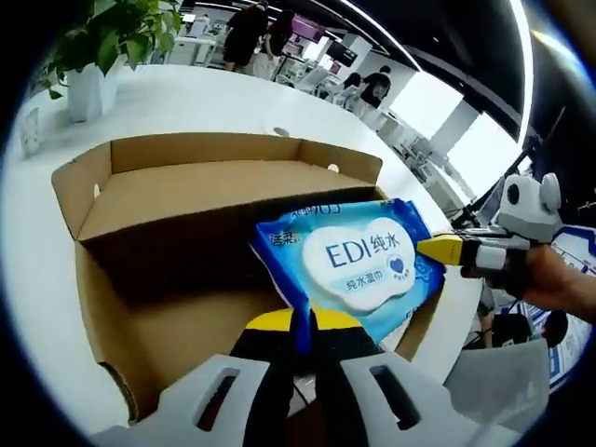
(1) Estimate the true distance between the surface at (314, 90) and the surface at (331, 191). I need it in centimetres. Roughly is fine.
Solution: 292
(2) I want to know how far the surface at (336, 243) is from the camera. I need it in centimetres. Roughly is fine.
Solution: 15
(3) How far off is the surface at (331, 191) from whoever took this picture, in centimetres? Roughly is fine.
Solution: 18
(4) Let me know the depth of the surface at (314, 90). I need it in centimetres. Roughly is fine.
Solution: 241
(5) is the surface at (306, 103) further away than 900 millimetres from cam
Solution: no
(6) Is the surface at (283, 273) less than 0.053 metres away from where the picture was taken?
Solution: no
